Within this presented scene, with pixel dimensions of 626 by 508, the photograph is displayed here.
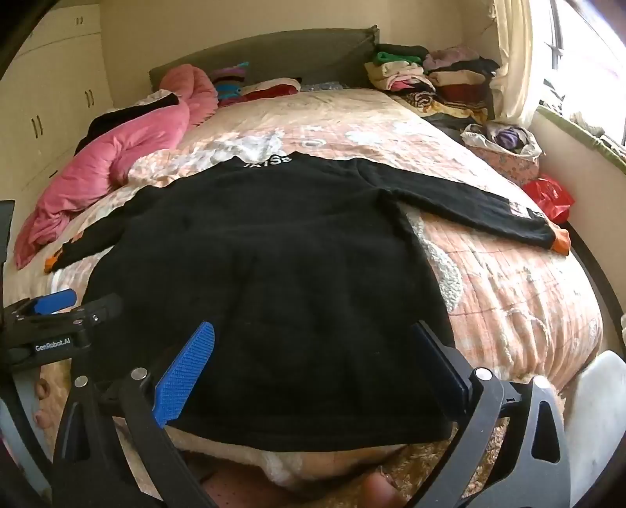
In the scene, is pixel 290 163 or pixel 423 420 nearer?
pixel 423 420

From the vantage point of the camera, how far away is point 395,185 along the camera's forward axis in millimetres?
333

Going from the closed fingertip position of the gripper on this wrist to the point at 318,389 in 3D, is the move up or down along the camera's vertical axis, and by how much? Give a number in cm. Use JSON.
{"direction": "down", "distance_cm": 6.5}

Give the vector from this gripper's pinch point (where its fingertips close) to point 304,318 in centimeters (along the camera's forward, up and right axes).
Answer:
(7.3, -1.7, -0.6)

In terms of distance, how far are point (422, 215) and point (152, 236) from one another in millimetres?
371

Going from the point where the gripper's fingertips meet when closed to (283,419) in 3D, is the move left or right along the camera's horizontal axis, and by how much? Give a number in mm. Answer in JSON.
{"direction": "left", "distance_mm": 21}

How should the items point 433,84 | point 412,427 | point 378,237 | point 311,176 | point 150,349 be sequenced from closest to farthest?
point 412,427
point 150,349
point 378,237
point 311,176
point 433,84

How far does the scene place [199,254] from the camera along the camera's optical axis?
0.258 meters

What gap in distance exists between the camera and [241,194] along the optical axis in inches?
13.94

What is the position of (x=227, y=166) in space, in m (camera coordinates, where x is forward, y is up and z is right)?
(0.426, 0.175, -0.162)

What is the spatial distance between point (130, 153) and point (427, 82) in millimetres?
1736

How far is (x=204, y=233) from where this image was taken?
0.940 feet

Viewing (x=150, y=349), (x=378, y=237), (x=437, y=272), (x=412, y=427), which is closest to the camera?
(x=412, y=427)

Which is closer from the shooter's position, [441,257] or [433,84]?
[441,257]

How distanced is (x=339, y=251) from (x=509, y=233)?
24.2 centimetres

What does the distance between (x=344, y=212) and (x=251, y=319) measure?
170mm

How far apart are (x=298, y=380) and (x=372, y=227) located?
0.590 feet

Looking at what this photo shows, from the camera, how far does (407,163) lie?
41.8 centimetres

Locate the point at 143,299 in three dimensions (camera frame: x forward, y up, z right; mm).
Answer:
(215, -47, -185)

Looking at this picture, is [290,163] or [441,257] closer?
[441,257]

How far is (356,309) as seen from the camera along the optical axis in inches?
7.99

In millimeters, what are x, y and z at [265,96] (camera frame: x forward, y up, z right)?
(1454, 1173, -337)

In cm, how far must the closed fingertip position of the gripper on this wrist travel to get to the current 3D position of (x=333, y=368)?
6.9

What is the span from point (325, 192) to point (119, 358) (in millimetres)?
339

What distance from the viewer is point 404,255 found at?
23.2 centimetres

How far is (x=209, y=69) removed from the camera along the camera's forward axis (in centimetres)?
144.5

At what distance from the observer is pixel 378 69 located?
51.09 inches
